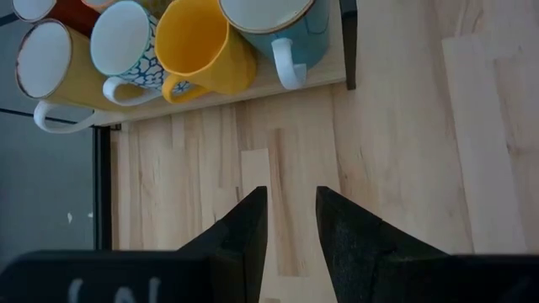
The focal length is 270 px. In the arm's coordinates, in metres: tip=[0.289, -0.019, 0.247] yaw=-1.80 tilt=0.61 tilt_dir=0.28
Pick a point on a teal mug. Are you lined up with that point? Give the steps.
Teal mug: pixel (287, 33)
Where the gripper would land, going straight down: (345, 203)
Error right in the picture: about -0.029 m
Error up in the picture: about 0.140 m
Picture right, in the arm's axes = (cos(yaw), sin(yaw)) = (cos(-1.80), sin(-1.80)) = (-0.227, -0.974)
Picture up, in the arm's axes = (-sin(yaw), cos(yaw)) = (0.974, -0.227)
Move = error right * picture right + error up * picture up = -0.029 * (-0.227, -0.974) + 0.140 * (0.974, -0.227) = (0.143, -0.004) m
New position = tip + move = (0.289, -0.019) + (0.143, -0.004) = (0.432, -0.023) m
Distance to move = sqrt(0.143^2 + (-0.004)^2) = 0.143 m
Lined up (within 0.02 m)? 0.143 >= 0.02, so no
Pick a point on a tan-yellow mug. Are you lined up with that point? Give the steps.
Tan-yellow mug: pixel (199, 58)
Where the gripper would land, going straight down: (345, 203)
Error right in the picture: about -0.155 m
Error up in the picture: about 0.173 m
Picture right, in the arm's axes = (cos(yaw), sin(yaw)) = (cos(-1.80), sin(-1.80)) = (-0.227, -0.974)
Picture up, in the arm's axes = (-sin(yaw), cos(yaw)) = (0.974, -0.227)
Move = error right * picture right + error up * picture up = -0.155 * (-0.227, -0.974) + 0.173 * (0.974, -0.227) = (0.204, 0.112) m
New position = tip + move = (0.289, -0.019) + (0.204, 0.112) = (0.493, 0.093) m
Distance to move = sqrt(0.204^2 + 0.112^2) = 0.233 m
Lined up (within 0.02 m)? 0.233 >= 0.02, so no
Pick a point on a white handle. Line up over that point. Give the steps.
White handle: pixel (290, 71)
Where the gripper would land, going straight down: (345, 203)
Error right in the picture: about -0.031 m
Error up in the picture: about 0.114 m
Picture right, in the arm's axes = (cos(yaw), sin(yaw)) = (cos(-1.80), sin(-1.80)) = (-0.227, -0.974)
Picture up, in the arm's axes = (-sin(yaw), cos(yaw)) = (0.974, -0.227)
Move = error right * picture right + error up * picture up = -0.031 * (-0.227, -0.974) + 0.114 * (0.974, -0.227) = (0.118, 0.004) m
New position = tip + move = (0.289, -0.019) + (0.118, 0.004) = (0.407, -0.015) m
Distance to move = sqrt(0.118^2 + 0.004^2) = 0.118 m
Lined up to begin with (within 0.02 m)? 0.118 >= 0.02, so no
